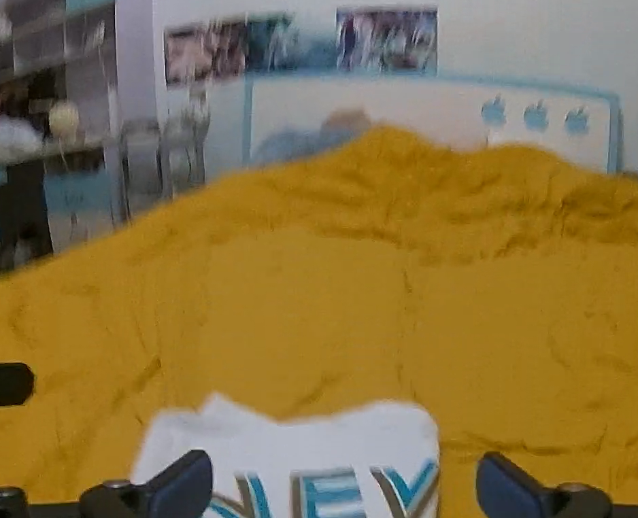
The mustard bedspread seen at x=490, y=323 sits 0.74 m from the camera.
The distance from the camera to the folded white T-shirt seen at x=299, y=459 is 0.45 m.
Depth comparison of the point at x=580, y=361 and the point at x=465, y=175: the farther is the point at x=465, y=175.
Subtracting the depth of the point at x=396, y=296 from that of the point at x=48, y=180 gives 1.34 m.
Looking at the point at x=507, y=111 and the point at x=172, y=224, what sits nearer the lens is the point at x=172, y=224.
